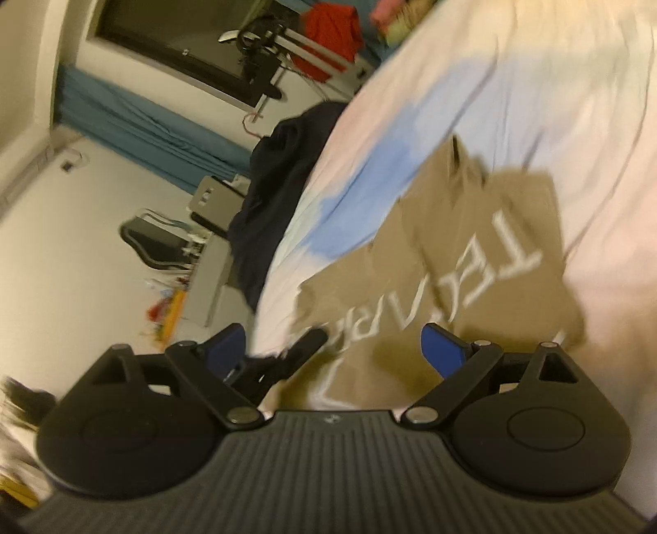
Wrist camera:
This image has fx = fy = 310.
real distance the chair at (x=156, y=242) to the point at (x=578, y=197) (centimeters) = 192
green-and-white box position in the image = not in view
